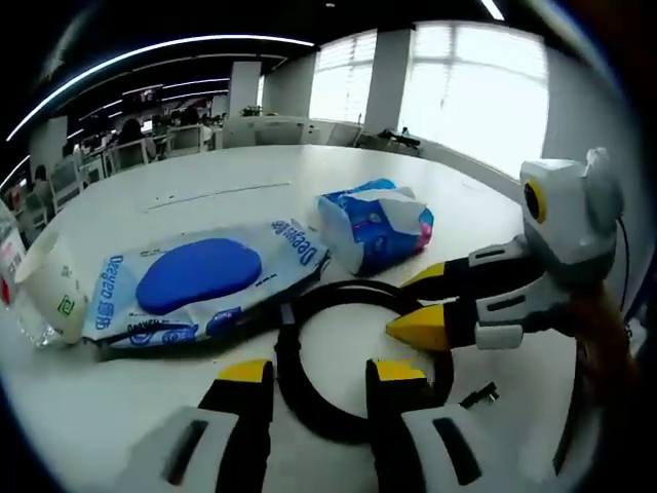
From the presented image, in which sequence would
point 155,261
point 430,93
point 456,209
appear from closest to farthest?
point 155,261
point 456,209
point 430,93

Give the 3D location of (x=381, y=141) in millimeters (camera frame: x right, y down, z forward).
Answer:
(561, -1217, 1951)

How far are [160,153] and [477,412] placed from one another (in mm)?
2616

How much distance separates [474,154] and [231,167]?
196.5 centimetres

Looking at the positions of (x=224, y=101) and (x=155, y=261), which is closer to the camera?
(x=155, y=261)

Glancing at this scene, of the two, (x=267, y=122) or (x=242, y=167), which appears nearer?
(x=242, y=167)

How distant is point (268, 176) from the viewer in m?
0.47

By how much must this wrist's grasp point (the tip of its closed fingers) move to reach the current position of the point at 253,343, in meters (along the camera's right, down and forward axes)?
(-0.050, 0.009, 0.015)

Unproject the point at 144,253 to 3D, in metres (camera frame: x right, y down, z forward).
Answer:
(-0.182, -0.006, 0.159)

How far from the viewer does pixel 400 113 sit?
1.94 meters

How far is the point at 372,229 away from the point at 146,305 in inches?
8.36

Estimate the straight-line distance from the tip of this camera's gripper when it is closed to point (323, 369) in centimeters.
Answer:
2.5

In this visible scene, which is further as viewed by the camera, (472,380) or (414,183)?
(414,183)

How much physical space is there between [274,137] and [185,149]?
5.246ft

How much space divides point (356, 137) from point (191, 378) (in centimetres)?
243.8

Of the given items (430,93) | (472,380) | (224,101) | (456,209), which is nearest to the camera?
(472,380)

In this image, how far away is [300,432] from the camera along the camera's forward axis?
92mm

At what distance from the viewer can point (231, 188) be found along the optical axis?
1.256ft

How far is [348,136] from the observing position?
81.07 inches

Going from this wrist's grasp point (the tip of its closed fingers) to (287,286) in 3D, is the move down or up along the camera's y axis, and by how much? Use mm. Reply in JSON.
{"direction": "up", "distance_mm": 30}

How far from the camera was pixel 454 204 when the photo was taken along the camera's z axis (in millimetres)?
516

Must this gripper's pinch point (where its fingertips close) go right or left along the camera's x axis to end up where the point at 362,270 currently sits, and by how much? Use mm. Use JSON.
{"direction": "right", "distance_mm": 38}

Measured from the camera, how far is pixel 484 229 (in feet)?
1.35

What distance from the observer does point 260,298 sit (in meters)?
0.15

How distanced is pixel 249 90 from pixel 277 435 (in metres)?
5.28

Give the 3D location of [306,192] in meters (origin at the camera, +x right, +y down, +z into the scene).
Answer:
(-0.039, -0.127, 0.400)

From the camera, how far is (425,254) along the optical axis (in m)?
0.27
